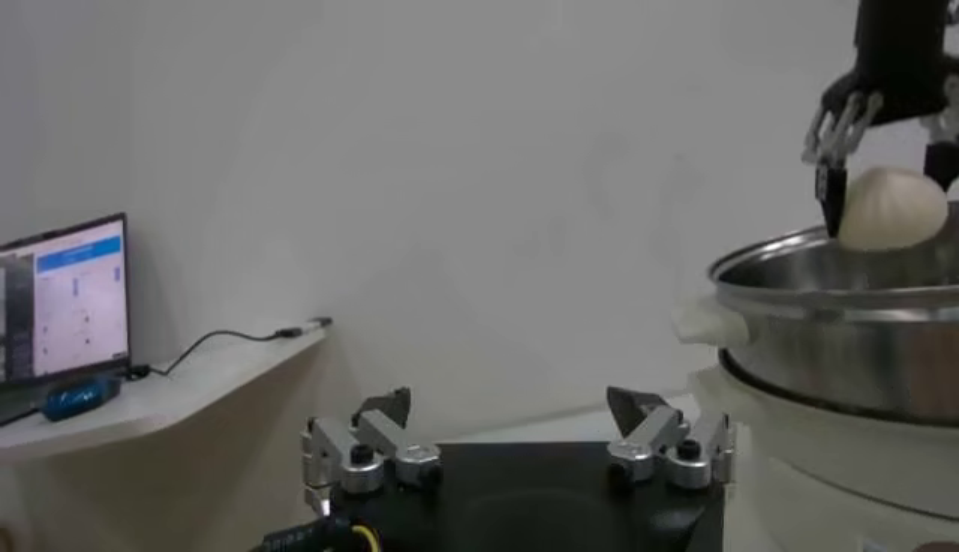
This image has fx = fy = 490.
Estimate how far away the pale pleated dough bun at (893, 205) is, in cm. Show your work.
Real span: about 6.1 cm
Opposite edges: (893, 168), (893, 248)
Span in pixels = 248 - 168 = 80 px
Depth = focal length * real span / span in pixels = 490 * 6.1 / 80 = 37.4 cm
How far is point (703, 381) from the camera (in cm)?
38.9
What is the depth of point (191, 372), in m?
0.598
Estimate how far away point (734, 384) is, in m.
0.356
